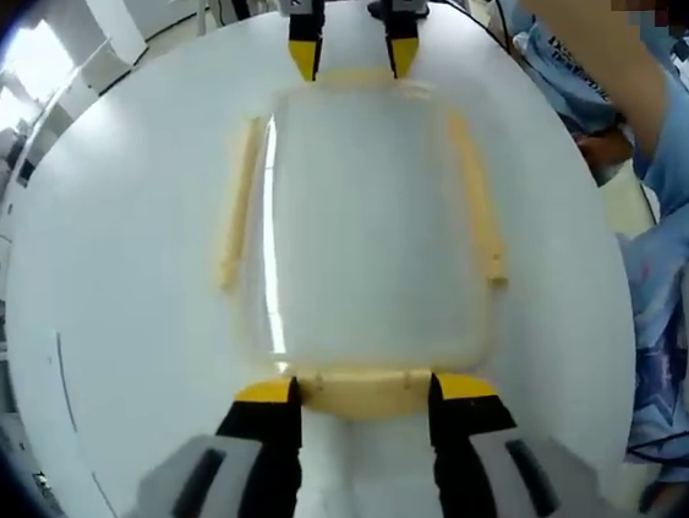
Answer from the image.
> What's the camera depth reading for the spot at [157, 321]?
136 mm
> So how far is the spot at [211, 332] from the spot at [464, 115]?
230 mm
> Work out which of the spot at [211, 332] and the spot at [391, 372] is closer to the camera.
the spot at [391, 372]
